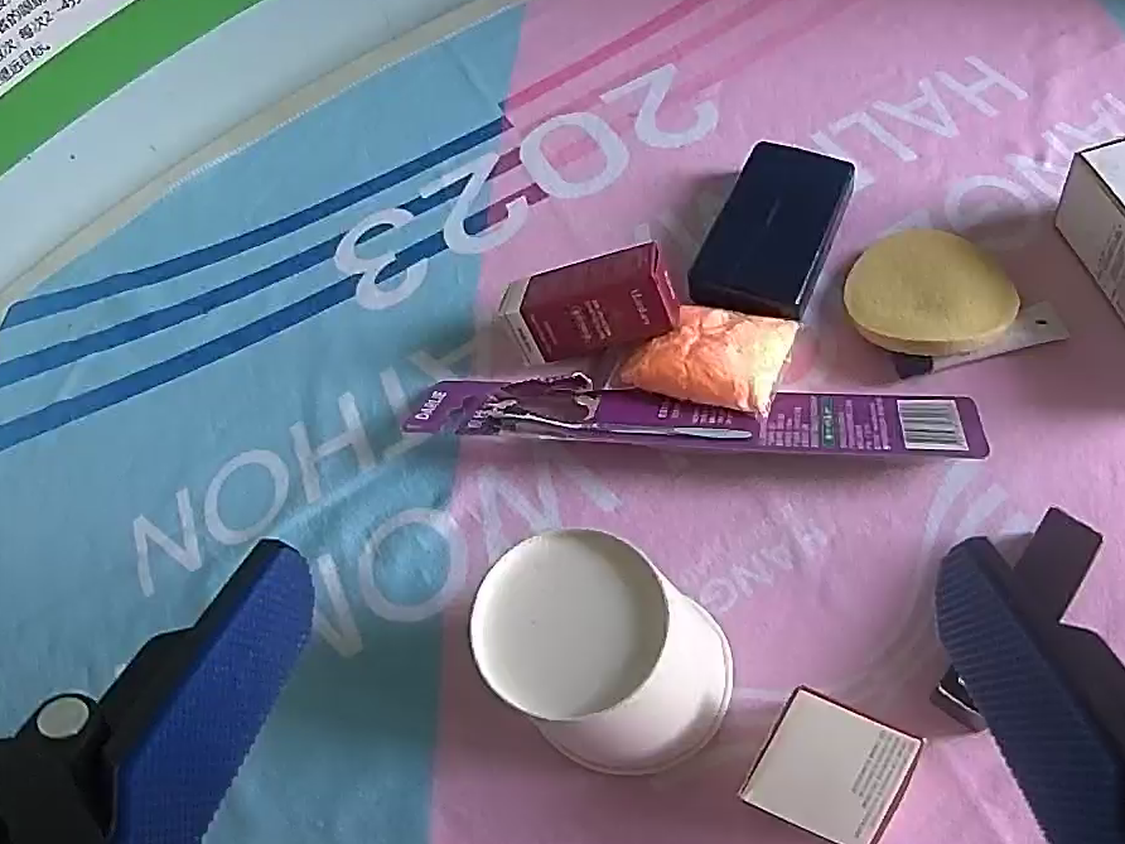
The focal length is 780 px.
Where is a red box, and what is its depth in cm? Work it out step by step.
Location: (590, 303)
Endpoints: (498, 335), (671, 285)
Size in pixels = √((671 − 498)² + (335 − 285)²) = 180 px
True size ≈ 7.6 cm
Depth = focal length × true size / size in pixels = 780 × 7.6 / 180 = 32.9 cm
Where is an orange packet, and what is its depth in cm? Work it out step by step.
Location: (710, 358)
Endpoints: (645, 342), (781, 370)
Size in pixels = √((781 − 645)² + (370 − 342)²) = 139 px
True size ≈ 5.5 cm
Depth = focal length × true size / size in pixels = 780 × 5.5 / 139 = 30.9 cm
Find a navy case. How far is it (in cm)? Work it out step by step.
Location: (775, 228)
Endpoints: (719, 212), (826, 253)
Size in pixels = √((826 − 719)² + (253 − 212)²) = 115 px
True size ≈ 5.1 cm
Depth = focal length × true size / size in pixels = 780 × 5.1 / 115 = 34.6 cm
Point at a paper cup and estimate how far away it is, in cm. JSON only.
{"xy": [604, 649], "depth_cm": 18.2}
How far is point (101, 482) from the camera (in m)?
0.346
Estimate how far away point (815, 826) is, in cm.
18.3
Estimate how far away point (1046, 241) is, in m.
0.325
